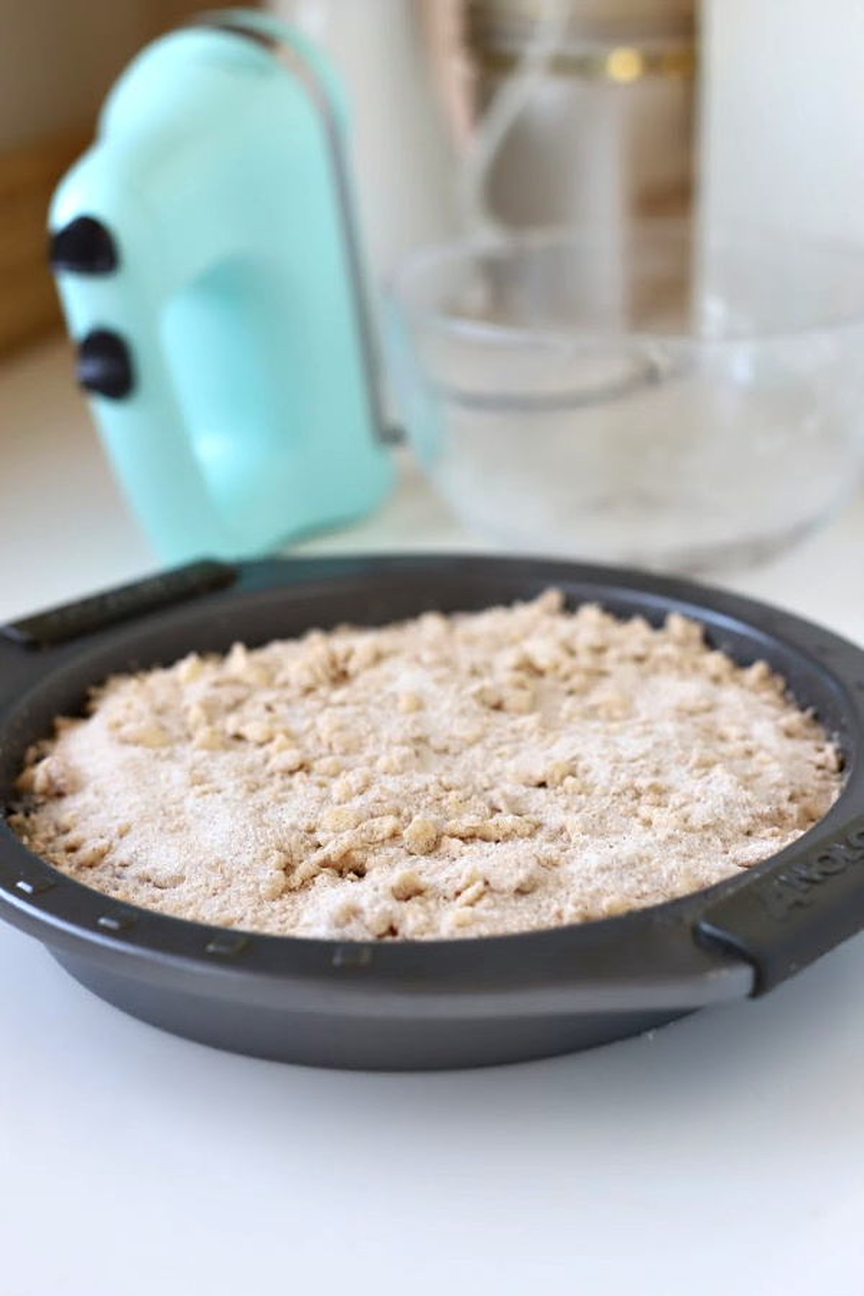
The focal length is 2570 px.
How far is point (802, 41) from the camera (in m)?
0.921
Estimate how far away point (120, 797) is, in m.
0.685
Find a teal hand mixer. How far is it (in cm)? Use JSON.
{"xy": [226, 291], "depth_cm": 91.2}
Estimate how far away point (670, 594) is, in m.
0.771
